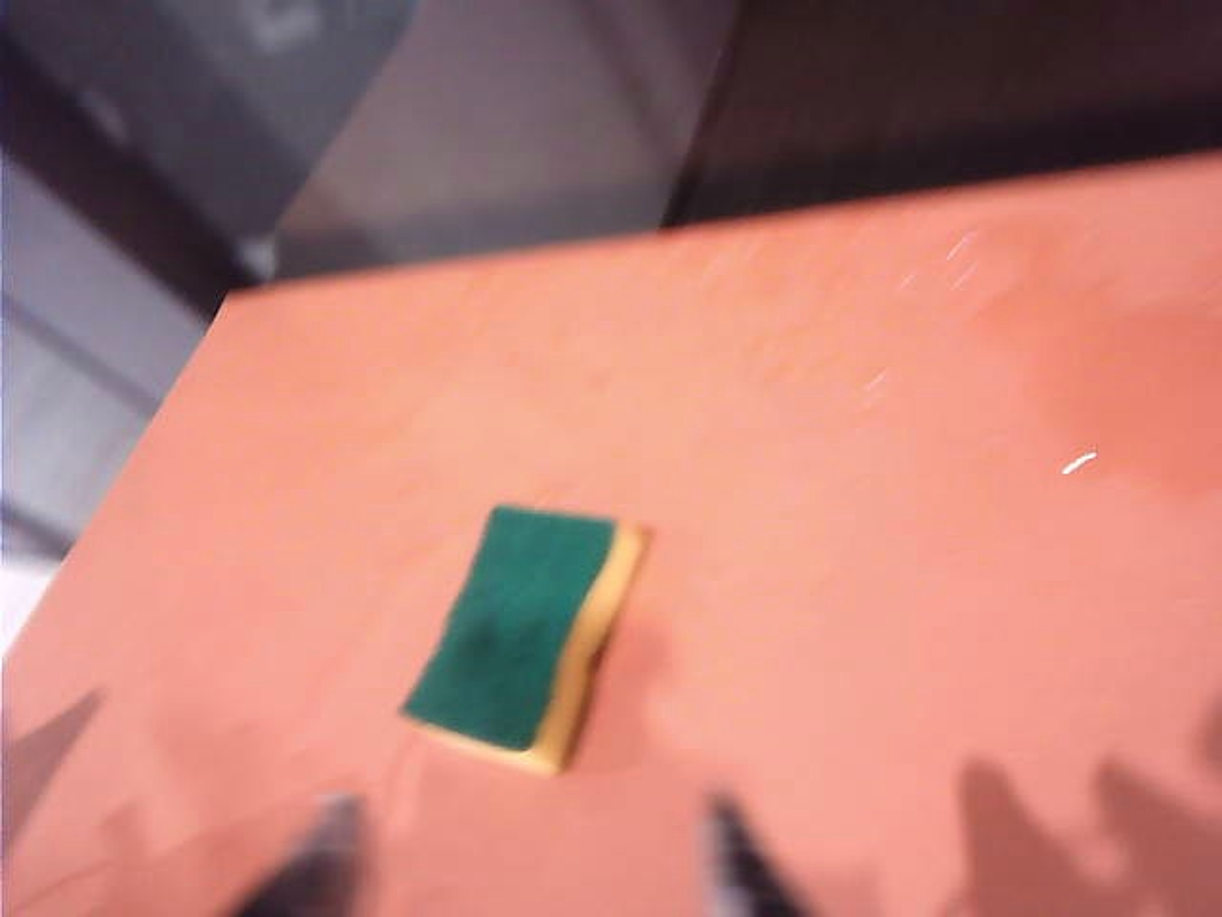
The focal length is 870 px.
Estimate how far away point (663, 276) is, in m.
0.486
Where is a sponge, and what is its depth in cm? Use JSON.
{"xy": [503, 688], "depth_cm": 34.1}
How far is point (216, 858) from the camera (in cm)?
39.1
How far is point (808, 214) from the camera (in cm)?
46.6
